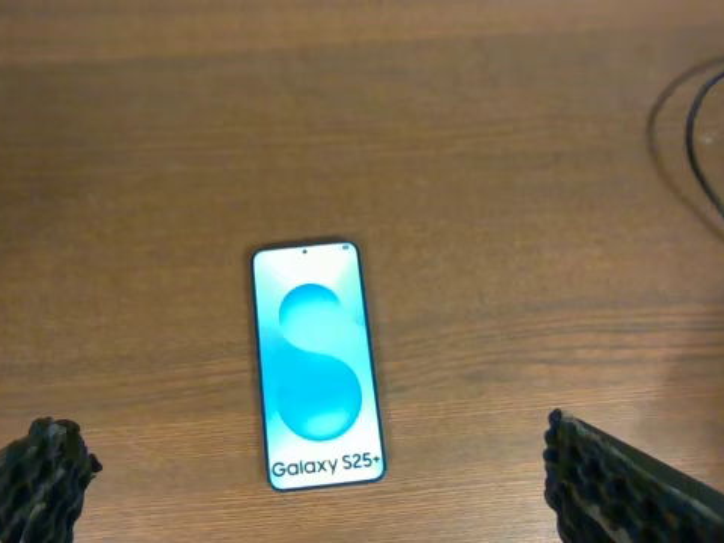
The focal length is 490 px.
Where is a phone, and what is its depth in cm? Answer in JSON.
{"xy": [317, 379], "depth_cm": 32.4}
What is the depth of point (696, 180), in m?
0.373
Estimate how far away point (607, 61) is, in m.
0.397
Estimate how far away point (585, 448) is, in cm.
8.5
